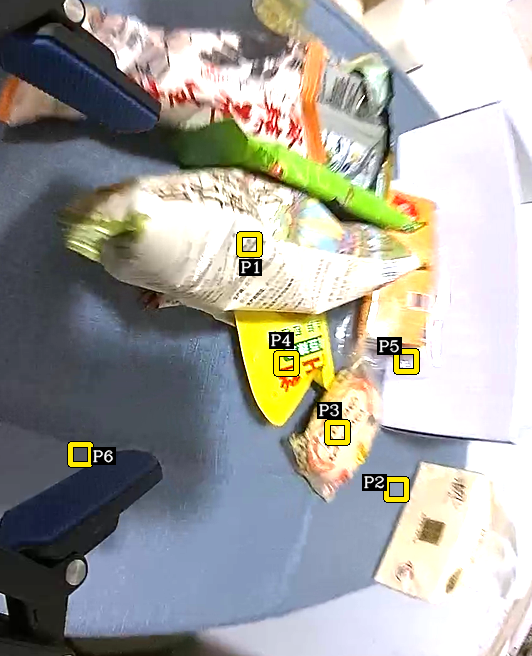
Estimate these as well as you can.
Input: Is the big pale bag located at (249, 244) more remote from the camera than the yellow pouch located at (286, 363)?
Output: No.
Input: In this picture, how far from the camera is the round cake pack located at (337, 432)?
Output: 23.6 cm.
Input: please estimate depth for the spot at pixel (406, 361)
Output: 30.0 cm.
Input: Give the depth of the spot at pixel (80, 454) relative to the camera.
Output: 16.7 cm.
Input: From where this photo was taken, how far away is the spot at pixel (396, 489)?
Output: 33.4 cm.
